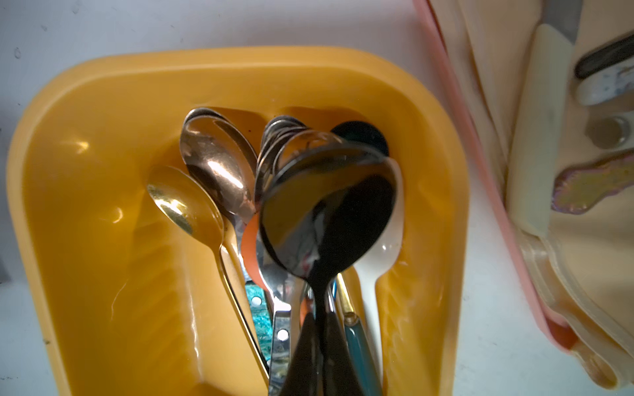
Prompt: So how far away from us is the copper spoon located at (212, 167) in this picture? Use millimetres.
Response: I'd estimate 107 mm.

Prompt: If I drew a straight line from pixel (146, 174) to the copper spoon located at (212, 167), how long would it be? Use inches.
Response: 1.8 in

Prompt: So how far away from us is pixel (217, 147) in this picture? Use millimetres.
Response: Roughly 106 mm from the viewpoint.

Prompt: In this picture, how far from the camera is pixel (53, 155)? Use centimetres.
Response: Looks like 8.1 cm.

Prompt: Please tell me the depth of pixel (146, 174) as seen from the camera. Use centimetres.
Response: 12.2 cm or so.

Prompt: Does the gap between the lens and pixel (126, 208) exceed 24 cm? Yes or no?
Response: No.

